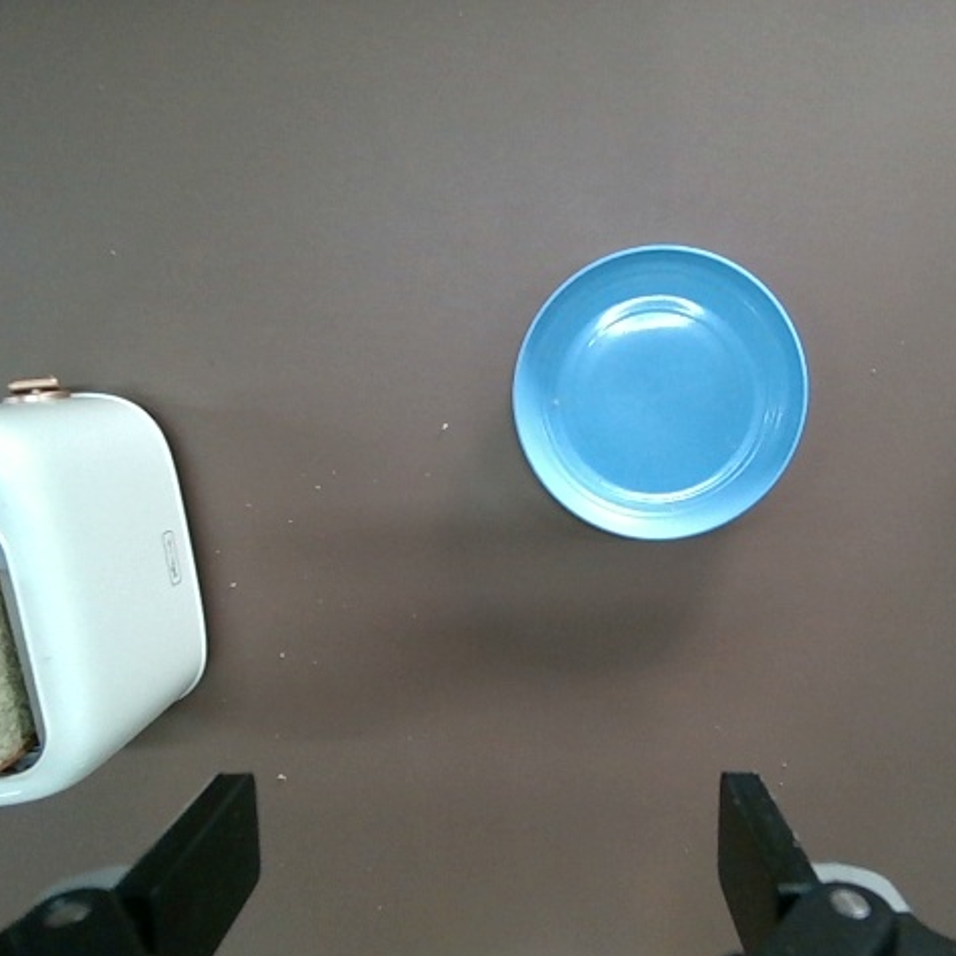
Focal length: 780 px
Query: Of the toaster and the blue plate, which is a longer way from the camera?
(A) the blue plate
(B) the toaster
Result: A
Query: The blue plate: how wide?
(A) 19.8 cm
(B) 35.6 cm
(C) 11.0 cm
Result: A
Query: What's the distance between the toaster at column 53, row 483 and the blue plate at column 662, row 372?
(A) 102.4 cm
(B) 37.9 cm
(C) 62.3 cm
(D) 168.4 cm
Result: B
